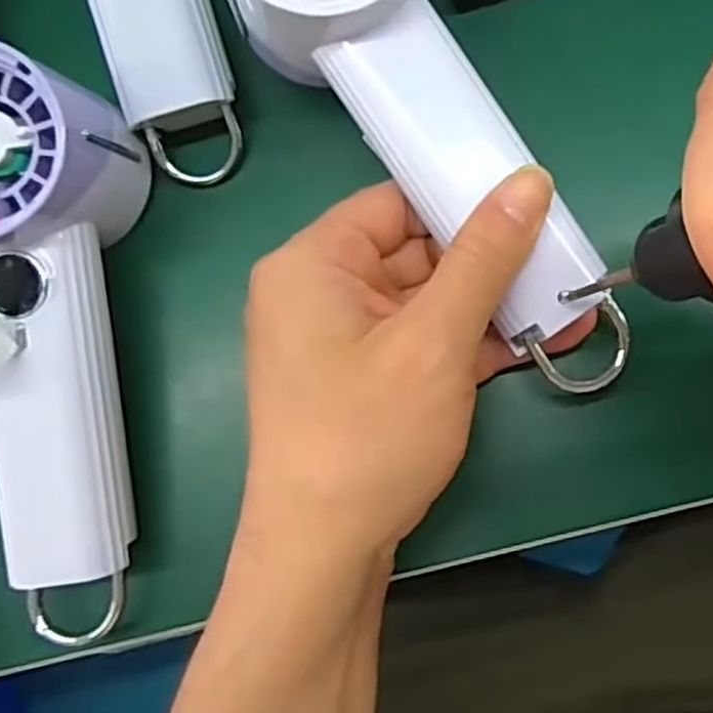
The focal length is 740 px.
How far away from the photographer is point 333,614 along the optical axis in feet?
0.694

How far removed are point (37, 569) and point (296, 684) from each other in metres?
0.105

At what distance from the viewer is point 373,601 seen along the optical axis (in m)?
0.241

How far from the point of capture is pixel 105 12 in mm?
276

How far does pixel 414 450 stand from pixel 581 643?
283 mm

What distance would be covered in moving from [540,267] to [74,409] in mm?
159

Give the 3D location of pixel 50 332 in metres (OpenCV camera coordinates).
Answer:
(-0.096, -0.009, 0.262)

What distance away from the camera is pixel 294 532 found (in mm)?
207

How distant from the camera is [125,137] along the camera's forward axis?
278 millimetres

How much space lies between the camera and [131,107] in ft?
0.916

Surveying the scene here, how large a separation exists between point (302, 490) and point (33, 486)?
112 mm

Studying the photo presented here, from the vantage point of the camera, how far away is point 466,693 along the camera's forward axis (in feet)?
1.372

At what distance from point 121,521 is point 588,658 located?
28.0cm

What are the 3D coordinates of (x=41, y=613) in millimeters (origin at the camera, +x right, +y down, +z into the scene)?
(-104, 87, 281)

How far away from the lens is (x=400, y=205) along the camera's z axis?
0.240 metres

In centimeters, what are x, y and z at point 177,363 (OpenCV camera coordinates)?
(-6.6, 0.2, 30.5)

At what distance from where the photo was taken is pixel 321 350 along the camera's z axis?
0.203 meters

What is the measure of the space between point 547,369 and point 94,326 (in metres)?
0.156
